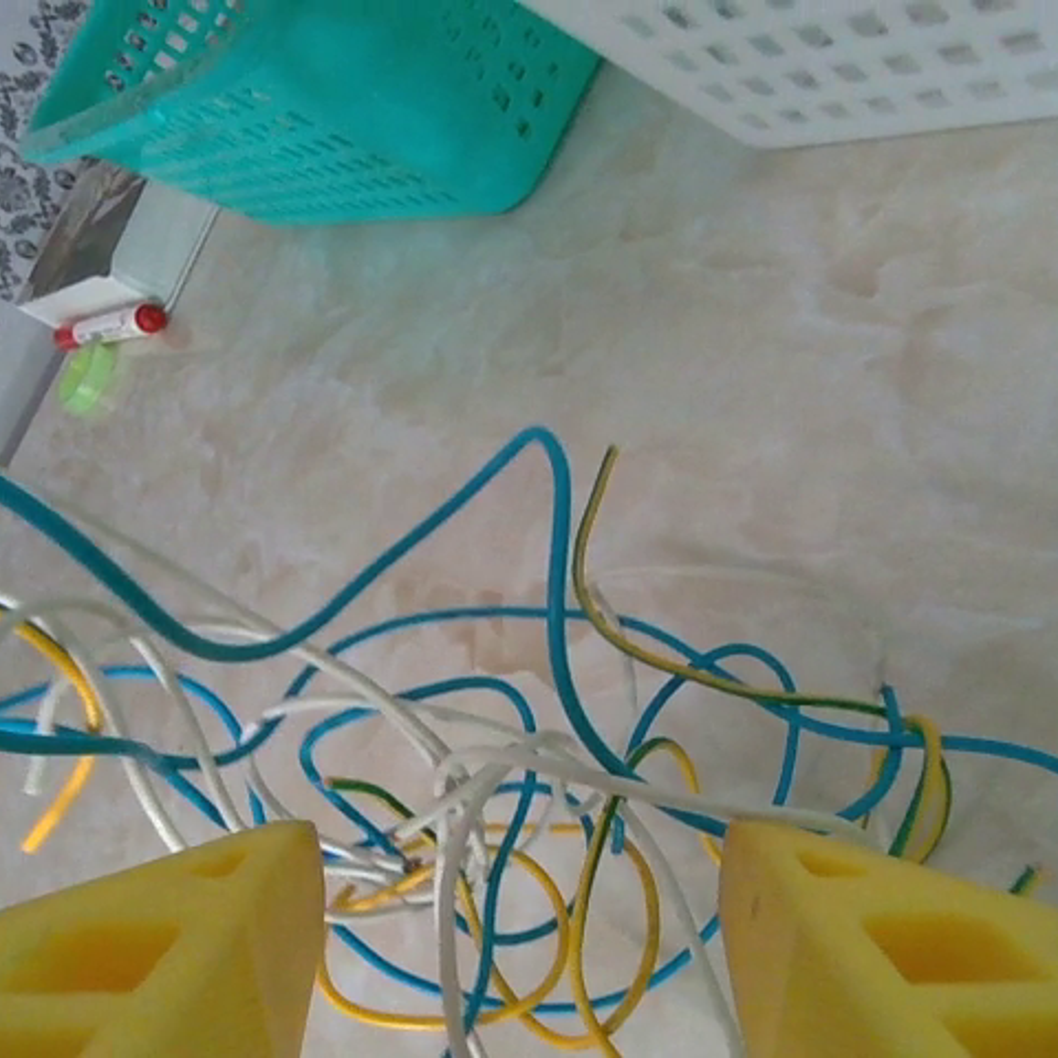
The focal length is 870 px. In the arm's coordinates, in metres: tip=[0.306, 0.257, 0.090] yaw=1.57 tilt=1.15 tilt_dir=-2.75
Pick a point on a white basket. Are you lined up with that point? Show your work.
White basket: at (779, 71)
Going straight down, the gripper lands at: (825, 933)
Error right in the picture ~ 0.040 m (measured parallel to the ground, though from here the point appears left of the landing spot)
Error up in the picture ~ 0.150 m
Picture right, in the arm's axes = (cos(yaw), sin(yaw)) = (cos(1.57), sin(1.57)) = (0.001, 1.000)
Picture up, in the arm's axes = (-sin(yaw), cos(yaw)) = (-1.000, 0.001)
Move = error right * picture right + error up * picture up = 0.040 * (0.001, 1.000) + 0.150 * (-1.000, 0.001) = (-0.150, 0.040) m
New position = tip + move = (0.306, 0.257) + (-0.150, 0.040) = (0.156, 0.297) m
Distance to move = sqrt((-0.150)**2 + 0.040**2) = 0.155 m
Lined up (within 0.02 m)? 0.155 >= 0.02, so no
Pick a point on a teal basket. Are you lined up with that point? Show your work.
Teal basket: at (289, 111)
Going straight down, the gripper lands at: (825, 933)
Error right in the picture ~ -0.074 m
Error up in the picture ~ 0.204 m
Picture right, in the arm's axes = (cos(yaw), sin(yaw)) = (cos(1.57), sin(1.57)) = (0.001, 1.000)
Picture up, in the arm's axes = (-sin(yaw), cos(yaw)) = (-1.000, 0.001)
Move = error right * picture right + error up * picture up = -0.074 * (0.001, 1.000) + 0.204 * (-1.000, 0.001) = (-0.204, -0.074) m
New position = tip + move = (0.306, 0.257) + (-0.204, -0.074) = (0.102, 0.183) m
Distance to move = sqrt((-0.204)**2 + (-0.074)**2) = 0.217 m
Lined up (within 0.02 m)? 0.217 >= 0.02, so no
